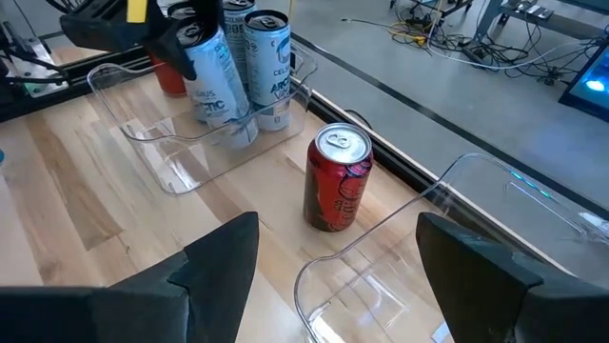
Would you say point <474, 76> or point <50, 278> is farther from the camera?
point <474, 76>
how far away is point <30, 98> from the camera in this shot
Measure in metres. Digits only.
0.46
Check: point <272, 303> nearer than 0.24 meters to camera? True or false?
false
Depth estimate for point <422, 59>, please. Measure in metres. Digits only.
2.35
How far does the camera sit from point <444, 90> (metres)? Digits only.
2.10
